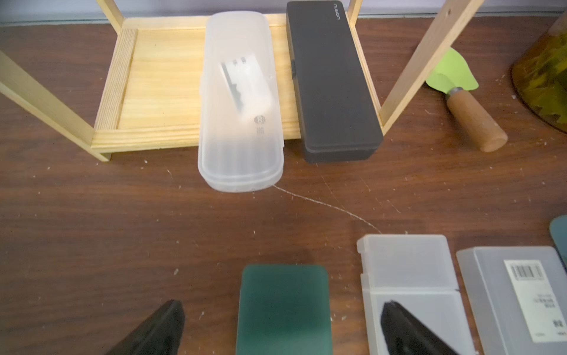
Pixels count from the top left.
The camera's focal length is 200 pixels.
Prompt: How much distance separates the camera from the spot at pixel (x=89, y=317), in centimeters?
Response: I'd estimate 15.8 centimeters.

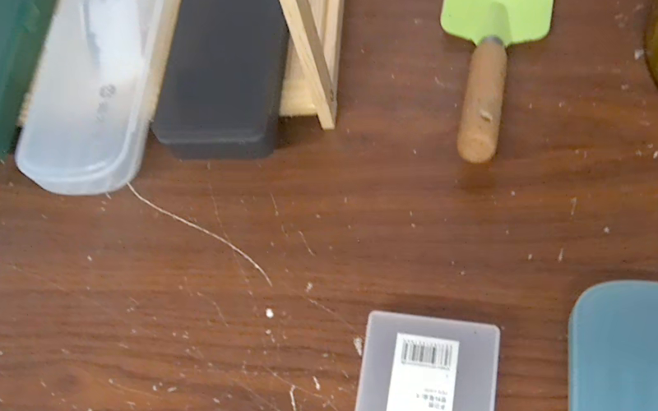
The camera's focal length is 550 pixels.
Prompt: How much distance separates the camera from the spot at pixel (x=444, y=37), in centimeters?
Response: I'd estimate 40.5 centimeters.

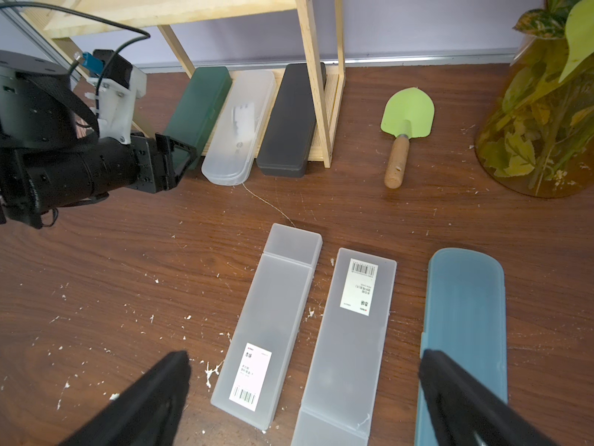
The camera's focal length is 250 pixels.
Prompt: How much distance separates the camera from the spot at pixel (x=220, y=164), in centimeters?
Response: I'd estimate 39.6 centimeters.

